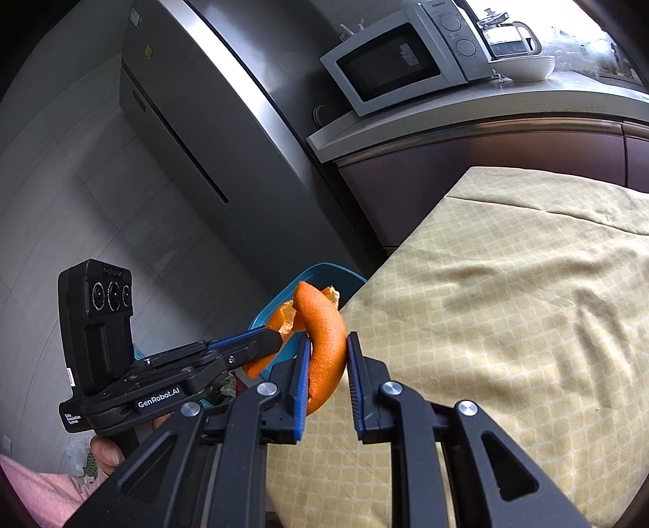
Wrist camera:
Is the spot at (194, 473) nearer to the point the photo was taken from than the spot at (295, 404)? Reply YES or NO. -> YES.
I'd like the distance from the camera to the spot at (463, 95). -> 0.336m.
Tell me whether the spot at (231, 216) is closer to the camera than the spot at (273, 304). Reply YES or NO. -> NO.
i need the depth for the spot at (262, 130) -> 0.533m.
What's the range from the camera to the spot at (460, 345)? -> 0.151m.
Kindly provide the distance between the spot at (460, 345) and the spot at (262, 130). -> 0.626m.
